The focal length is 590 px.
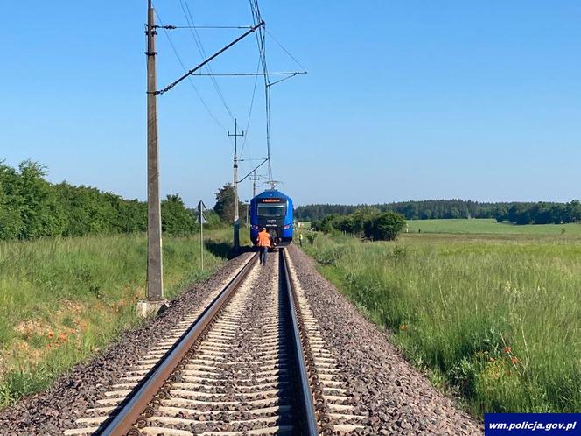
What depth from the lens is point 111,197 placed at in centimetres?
4175

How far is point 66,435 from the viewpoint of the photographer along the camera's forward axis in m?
5.03

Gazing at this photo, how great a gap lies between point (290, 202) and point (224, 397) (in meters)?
29.4

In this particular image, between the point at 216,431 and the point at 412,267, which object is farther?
the point at 412,267

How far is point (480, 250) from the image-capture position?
3872cm

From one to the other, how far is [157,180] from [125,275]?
4.05 m

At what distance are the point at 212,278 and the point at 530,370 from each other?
14.2m

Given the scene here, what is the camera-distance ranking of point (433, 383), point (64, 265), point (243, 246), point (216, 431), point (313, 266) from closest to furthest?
point (216, 431), point (433, 383), point (64, 265), point (313, 266), point (243, 246)

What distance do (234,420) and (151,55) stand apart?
37.8ft

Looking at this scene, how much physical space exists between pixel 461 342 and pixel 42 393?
584 centimetres

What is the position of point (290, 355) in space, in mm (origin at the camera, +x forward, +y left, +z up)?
(8102, 6, -1885)

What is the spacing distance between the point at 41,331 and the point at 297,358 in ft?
18.2

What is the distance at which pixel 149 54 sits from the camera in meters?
14.8

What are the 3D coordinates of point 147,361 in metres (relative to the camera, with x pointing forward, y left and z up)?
(7.89, 1.92, -1.92)

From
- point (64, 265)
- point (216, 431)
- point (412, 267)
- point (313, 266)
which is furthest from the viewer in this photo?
point (313, 266)

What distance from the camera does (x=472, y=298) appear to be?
1143cm

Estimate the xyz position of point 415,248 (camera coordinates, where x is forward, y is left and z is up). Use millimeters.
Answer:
(32188, -6818, -1651)

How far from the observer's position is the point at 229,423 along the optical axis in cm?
532

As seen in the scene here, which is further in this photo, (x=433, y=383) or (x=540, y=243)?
(x=540, y=243)

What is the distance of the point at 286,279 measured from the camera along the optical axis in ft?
63.3

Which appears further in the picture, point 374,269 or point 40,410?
point 374,269

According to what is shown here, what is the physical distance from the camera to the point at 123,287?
16.4 m

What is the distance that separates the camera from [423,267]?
60.5 feet
